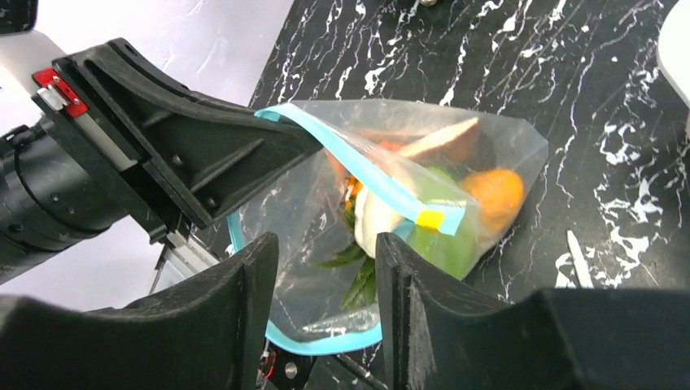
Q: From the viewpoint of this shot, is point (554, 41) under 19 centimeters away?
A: No
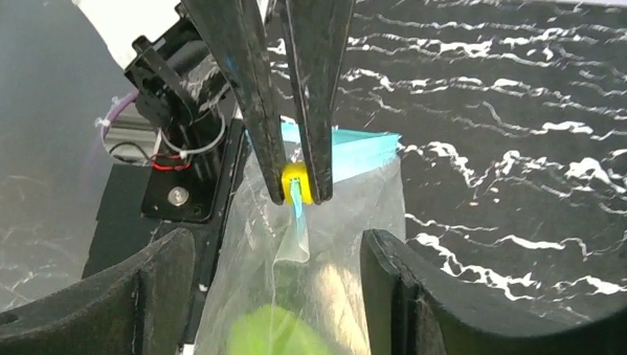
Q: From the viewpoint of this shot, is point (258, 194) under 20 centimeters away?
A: No
